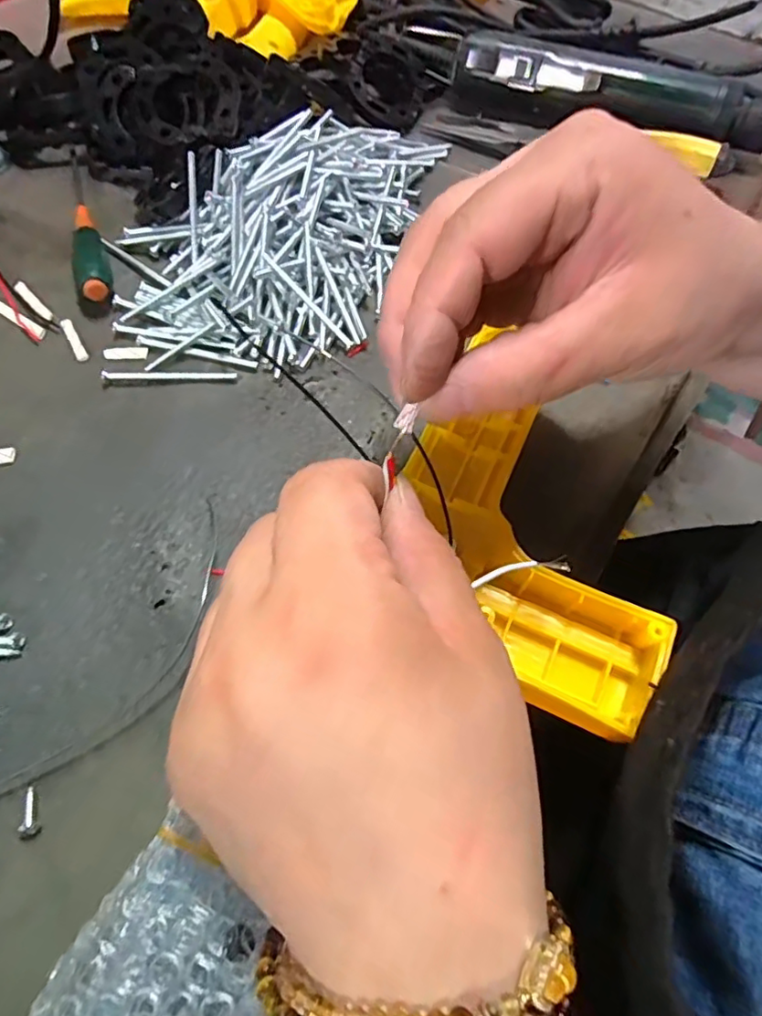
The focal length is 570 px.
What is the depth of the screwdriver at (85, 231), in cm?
31.4
